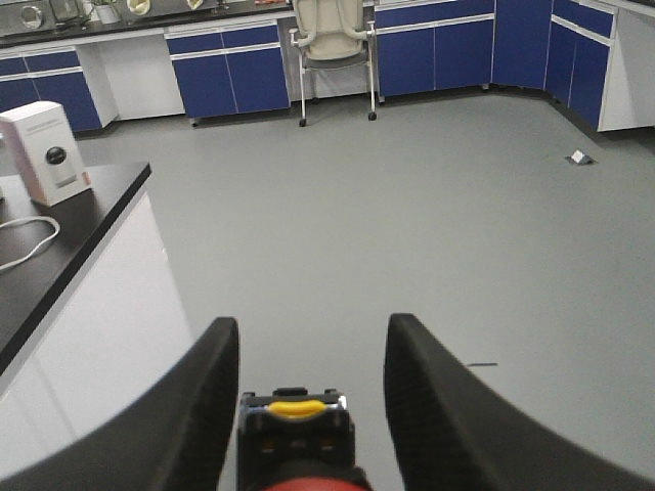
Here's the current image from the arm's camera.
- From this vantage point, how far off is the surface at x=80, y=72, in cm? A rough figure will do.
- 368 cm.
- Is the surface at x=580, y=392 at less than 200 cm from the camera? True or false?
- True.
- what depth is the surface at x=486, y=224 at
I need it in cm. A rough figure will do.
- 215 cm.
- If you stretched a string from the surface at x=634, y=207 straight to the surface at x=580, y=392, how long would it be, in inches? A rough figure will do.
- 44 in.
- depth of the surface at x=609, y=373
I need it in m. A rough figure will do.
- 1.41 m.
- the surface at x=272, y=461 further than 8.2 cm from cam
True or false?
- True.
